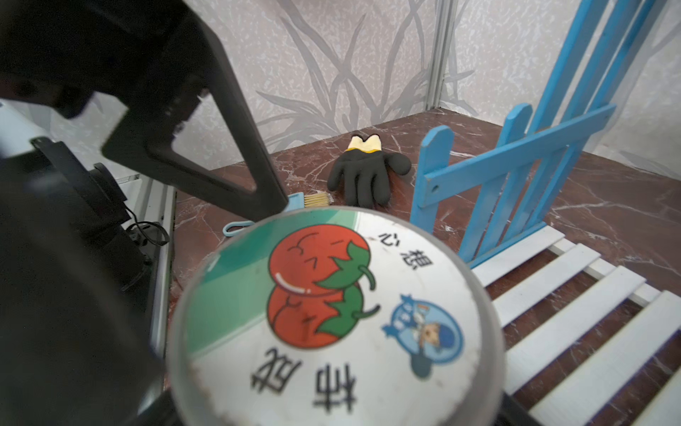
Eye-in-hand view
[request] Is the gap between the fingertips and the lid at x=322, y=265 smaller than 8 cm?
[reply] Yes
